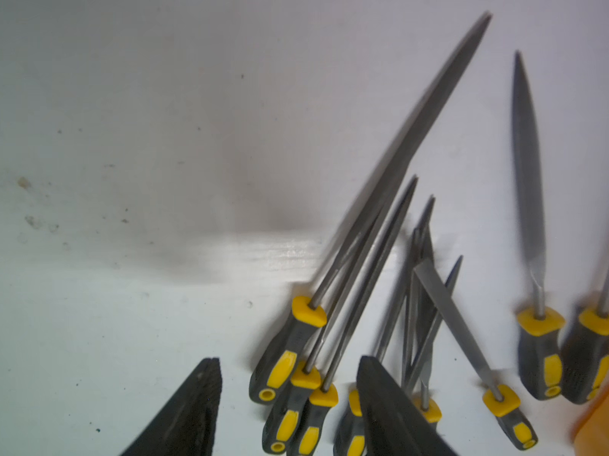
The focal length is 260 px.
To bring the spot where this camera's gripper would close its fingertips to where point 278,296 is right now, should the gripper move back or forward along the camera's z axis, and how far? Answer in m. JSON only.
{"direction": "forward", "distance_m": 0.026}

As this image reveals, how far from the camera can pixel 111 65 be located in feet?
0.250

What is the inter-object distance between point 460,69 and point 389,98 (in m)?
0.024

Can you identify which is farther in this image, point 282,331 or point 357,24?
point 282,331

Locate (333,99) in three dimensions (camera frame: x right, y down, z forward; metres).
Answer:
(0.010, -0.041, 0.087)

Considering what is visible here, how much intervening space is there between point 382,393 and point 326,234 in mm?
56

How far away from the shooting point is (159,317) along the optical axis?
0.120m

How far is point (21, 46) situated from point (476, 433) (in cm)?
30.2

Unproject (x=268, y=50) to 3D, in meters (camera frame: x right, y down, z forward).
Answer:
(-0.011, -0.053, 0.079)

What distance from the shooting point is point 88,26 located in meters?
0.072

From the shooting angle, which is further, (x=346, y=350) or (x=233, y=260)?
(x=346, y=350)

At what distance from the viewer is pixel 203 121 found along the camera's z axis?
0.086 m

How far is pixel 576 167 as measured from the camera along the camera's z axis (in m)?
0.108

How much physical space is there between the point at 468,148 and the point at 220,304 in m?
0.121

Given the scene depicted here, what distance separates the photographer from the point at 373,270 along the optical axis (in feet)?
0.385

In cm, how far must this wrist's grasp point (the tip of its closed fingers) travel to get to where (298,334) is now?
2.3

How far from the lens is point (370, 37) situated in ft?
0.266

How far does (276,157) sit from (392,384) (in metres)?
0.079

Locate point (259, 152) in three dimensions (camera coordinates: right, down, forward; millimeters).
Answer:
(-17, -26, 92)

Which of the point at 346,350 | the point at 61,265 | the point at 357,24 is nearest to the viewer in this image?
the point at 357,24

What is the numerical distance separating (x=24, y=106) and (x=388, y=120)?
12.2 cm

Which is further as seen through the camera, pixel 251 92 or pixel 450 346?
pixel 450 346

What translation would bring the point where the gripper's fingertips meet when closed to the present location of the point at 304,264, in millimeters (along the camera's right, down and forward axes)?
(5, -34, 19)

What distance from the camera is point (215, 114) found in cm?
8.5

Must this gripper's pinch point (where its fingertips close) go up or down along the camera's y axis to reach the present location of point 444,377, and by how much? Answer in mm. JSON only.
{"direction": "down", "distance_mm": 35}

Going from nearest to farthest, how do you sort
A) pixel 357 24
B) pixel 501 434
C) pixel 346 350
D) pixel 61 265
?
pixel 357 24 → pixel 61 265 → pixel 346 350 → pixel 501 434

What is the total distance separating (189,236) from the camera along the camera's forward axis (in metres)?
0.104
